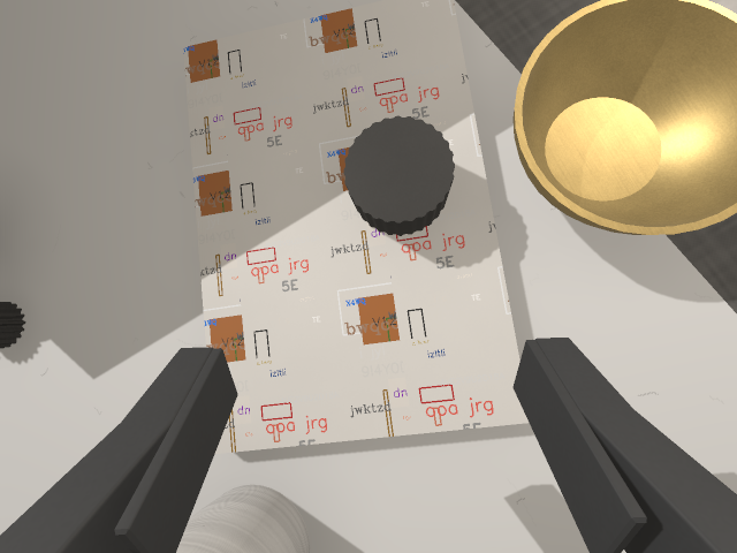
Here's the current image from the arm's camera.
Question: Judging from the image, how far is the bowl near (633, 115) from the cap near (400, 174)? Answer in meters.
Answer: ~0.122 m

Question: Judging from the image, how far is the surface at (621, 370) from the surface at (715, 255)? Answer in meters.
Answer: ~0.069 m

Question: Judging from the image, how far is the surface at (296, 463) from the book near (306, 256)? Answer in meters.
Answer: ~0.104 m

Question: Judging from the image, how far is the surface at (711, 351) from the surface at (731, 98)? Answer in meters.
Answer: ~0.109 m

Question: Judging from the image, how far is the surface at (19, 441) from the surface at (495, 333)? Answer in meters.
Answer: ~0.263 m

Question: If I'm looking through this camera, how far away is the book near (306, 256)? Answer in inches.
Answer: ~6.7 in

